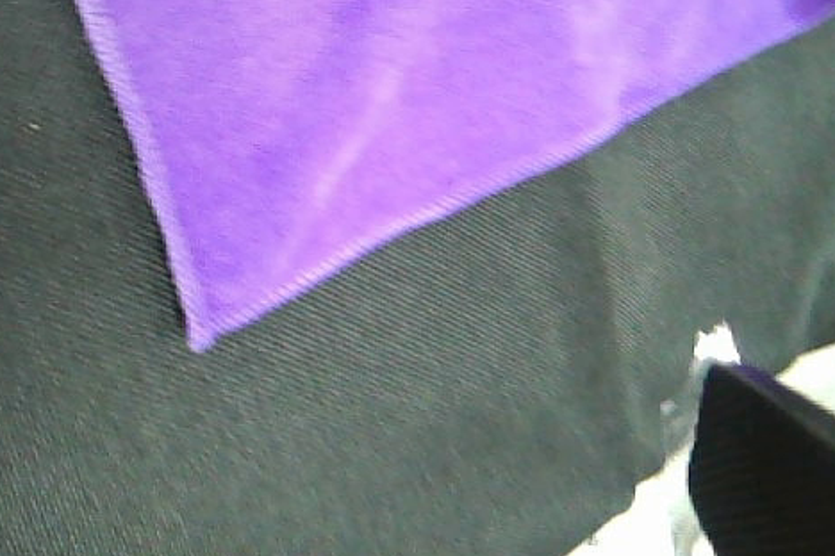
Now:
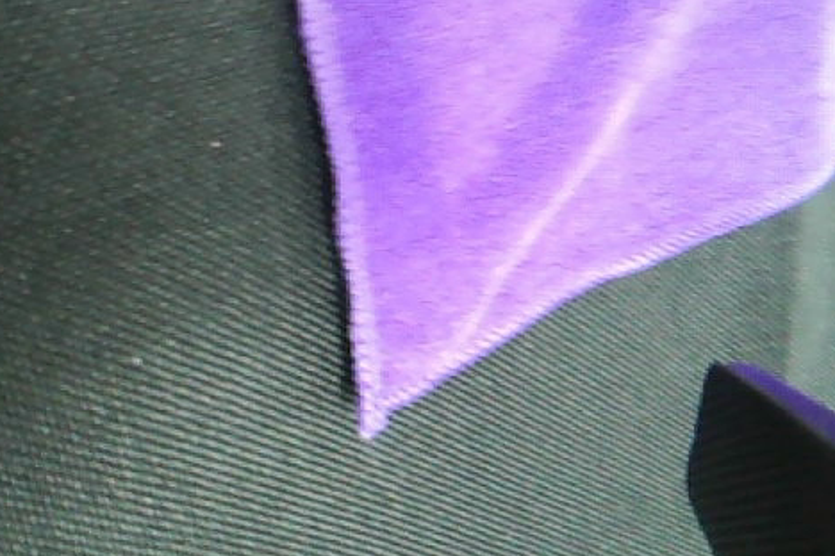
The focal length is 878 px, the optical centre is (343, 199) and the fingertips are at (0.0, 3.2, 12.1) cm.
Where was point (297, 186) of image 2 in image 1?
[109, 156]
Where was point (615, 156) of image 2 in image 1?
[395, 125]
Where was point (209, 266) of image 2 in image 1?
[44, 220]
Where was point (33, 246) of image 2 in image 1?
out of view
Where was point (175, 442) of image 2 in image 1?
[36, 359]
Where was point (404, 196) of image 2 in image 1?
[202, 162]
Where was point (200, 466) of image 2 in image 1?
[61, 378]
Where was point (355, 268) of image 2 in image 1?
[167, 217]
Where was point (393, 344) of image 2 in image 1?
[212, 278]
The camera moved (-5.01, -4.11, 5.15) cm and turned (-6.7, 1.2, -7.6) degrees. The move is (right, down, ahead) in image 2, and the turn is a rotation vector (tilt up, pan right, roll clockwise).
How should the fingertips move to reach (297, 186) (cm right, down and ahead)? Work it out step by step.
Same point in image 1: (109, 156)
Lens distortion: small
Without the rotation = (109, 156) rotated by (6.7, -1.2, 7.6) degrees = (100, 19)
Parallax in x = 100 - 297 = -197 px
Pixels from centre = 100 - 343 = -243 px
Depth = (focal length · move right - pixels from centre · move ahead) / parallax = (878 · (-5.01) - (-243) · 5.15) / (-197) = (-4398.78 - (-1251.45)) / (-197) = -3147.33 / (-197) = 16.0 cm
Right of the camera = (x - centre x) · depth / focal length = (297 - 343) · 16.0 / 878 = -0.8 cm
Down from the camera = (y - centre y) · depth / focal length = (186 - 199) · 16.0 / 878 = -0.2 cm
Offset = (right, down, depth) - fingertips = (-0.8, -0.2, 16.0) - (0.0, 3.2, 12.1) = (-0.8, -3.4, 3.9) cm
Would the fingertips close on that exact spot? no
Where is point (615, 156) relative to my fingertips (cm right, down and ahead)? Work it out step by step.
Same point in image 1: (395, 125)
Lens distortion: small
Without the rotation = (395, 125) rotated by (6.7, -1.2, 7.6) degrees = (394, 27)
Parallax in x = 394 - 615 = -221 px
Pixels from centre = 394 - 343 = 51 px
Depth = (focal length · move right - pixels from centre · move ahead) / parallax = (878 · (-5.01) - 51 · 5.15) / (-221) = (-4398.78 - 262.65) / (-221) = -4661.43 / (-221) = 21.1 cm
Right of the camera = (x - centre x) · depth / focal length = (615 - 343) · 21.1 / 878 = 6.5 cm
Down from the camera = (y - centre y) · depth / focal length = (156 - 199) · 21.1 / 878 = -1.0 cm
Offset = (right, down, depth) - fingertips = (6.5, -1.0, 21.1) - (0.0, 3.2, 12.1) = (6.5, -4.2, 9.0) cm
Would the fingertips close on that exact spot? no
